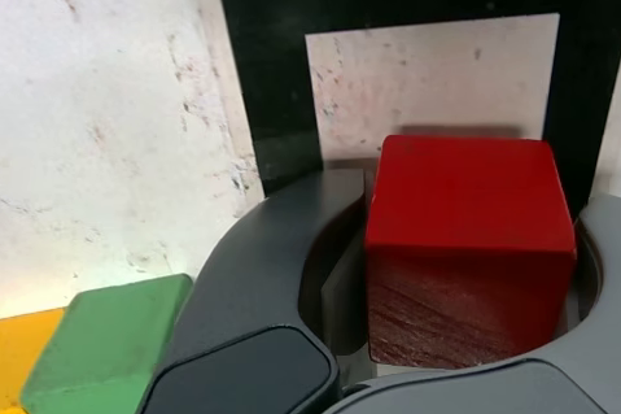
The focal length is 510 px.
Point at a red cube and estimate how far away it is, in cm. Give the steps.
Position in the image: (471, 248)
Opposite edges: (366, 248), (575, 258)
Size in the image = √((575 − 366)² + (258 − 248)²) = 209 px
Real size ≈ 3.7 cm
Depth = focal length × real size ÷ size in the image = 510 × 3.7 ÷ 209 = 9.0 cm
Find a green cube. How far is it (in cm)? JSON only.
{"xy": [84, 387], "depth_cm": 13.8}
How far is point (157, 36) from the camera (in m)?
0.118
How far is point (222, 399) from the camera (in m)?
0.067
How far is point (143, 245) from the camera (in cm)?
15.5
